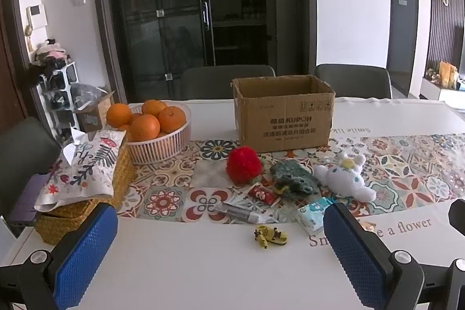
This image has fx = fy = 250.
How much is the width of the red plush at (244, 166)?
roughly 7 centimetres
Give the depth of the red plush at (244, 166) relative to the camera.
Estimated at 50 centimetres.
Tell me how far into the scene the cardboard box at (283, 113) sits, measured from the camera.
The cardboard box at (283, 113) sits about 56 centimetres away.
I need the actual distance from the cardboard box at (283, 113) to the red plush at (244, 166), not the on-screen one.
Roughly 16 centimetres in a straight line.
